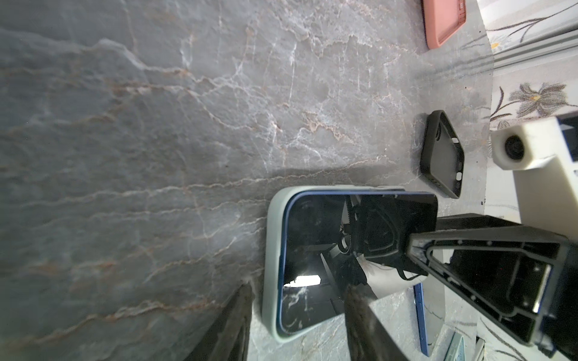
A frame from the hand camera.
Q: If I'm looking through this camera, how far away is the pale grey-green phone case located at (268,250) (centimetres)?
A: Approximately 10.1 cm.
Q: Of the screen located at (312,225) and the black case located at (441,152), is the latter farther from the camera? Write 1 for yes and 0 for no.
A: 1
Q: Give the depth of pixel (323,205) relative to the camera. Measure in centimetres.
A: The camera is 11.5 cm from pixel (323,205).
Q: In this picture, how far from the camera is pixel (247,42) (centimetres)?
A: The depth is 9.5 cm.
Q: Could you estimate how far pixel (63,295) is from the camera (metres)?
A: That's 0.061 m.
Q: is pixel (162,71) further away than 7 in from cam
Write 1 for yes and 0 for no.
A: 0
